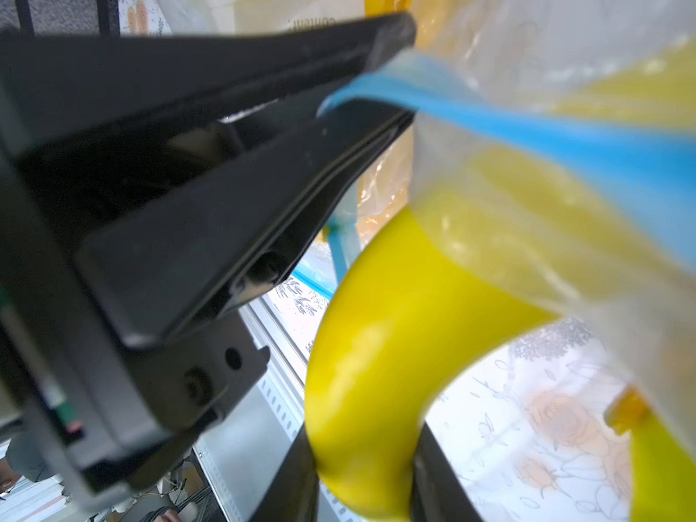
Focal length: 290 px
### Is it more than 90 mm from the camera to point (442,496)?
No.

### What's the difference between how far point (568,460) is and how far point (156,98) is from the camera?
92 mm.

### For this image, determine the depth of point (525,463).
161 mm.

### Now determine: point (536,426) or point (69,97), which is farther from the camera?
Point (536,426).

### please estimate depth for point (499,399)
165 mm.

